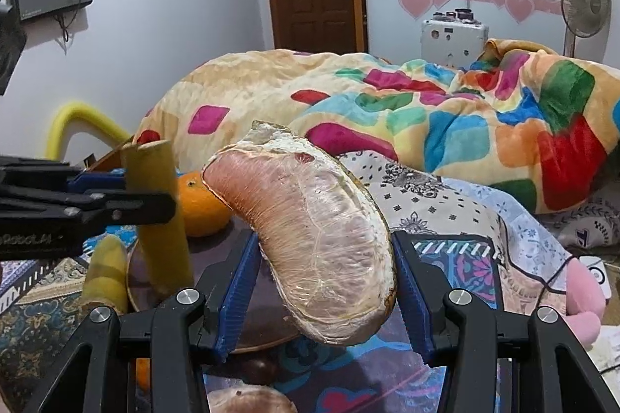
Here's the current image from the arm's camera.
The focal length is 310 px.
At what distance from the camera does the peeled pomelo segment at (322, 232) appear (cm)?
approximately 11.3 centimeters
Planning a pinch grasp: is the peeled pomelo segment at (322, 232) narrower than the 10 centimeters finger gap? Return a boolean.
true
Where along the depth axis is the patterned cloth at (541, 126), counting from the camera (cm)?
approximately 45.3 centimeters
